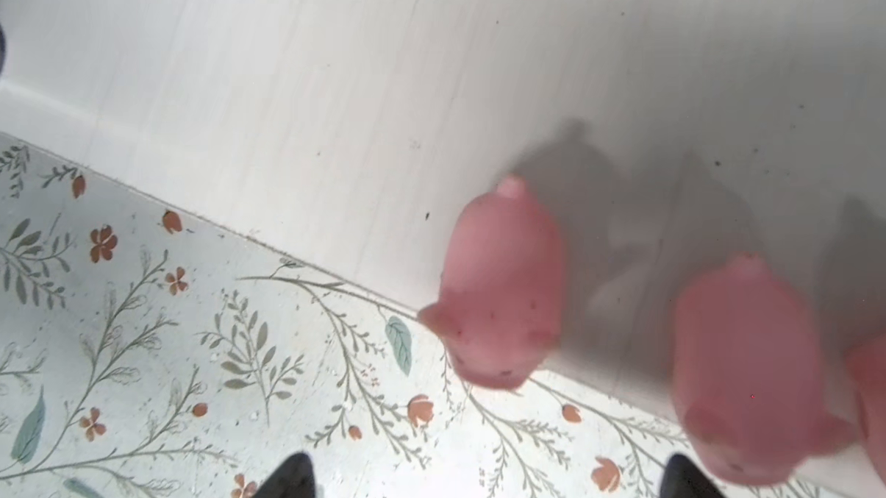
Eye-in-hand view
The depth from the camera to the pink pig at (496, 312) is 4.6 in.
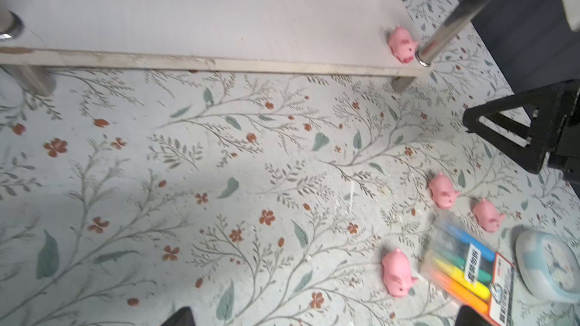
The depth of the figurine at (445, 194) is 14.7 in.
